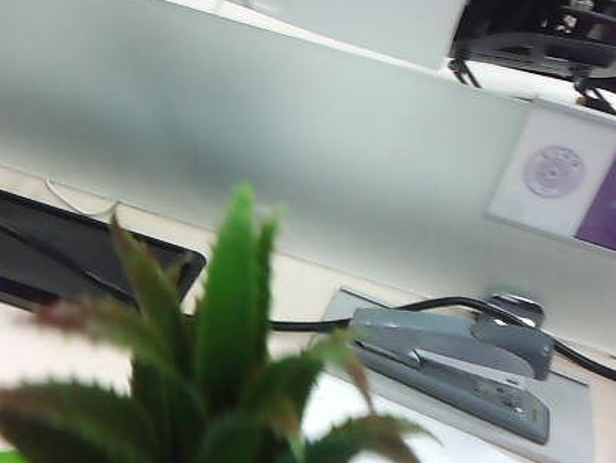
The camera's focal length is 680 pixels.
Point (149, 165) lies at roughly 20.6 in from the camera.
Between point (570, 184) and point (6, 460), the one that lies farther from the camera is point (570, 184).
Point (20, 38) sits 19.3 in from the camera.
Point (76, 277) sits 17.1 in from the camera.
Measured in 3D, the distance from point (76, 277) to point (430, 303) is 9.7 in.
